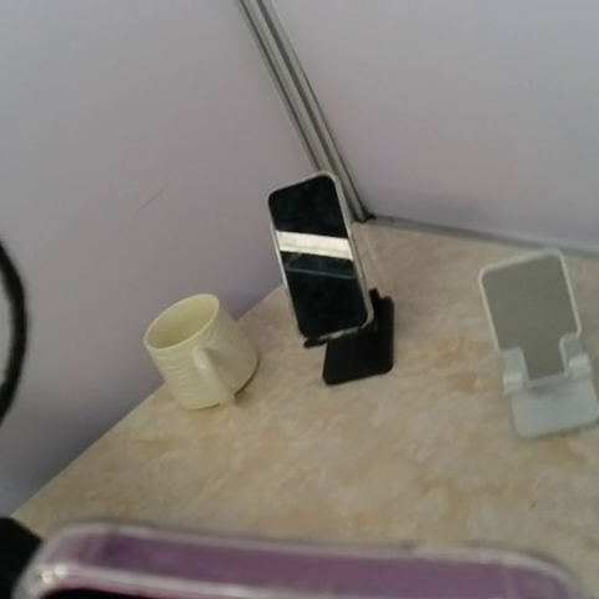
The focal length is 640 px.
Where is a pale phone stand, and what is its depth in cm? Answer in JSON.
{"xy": [527, 290], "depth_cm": 45.0}
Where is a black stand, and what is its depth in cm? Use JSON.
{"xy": [357, 356], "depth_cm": 62.4}
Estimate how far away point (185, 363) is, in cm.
63.2
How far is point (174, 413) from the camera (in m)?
0.689
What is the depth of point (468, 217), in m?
0.753
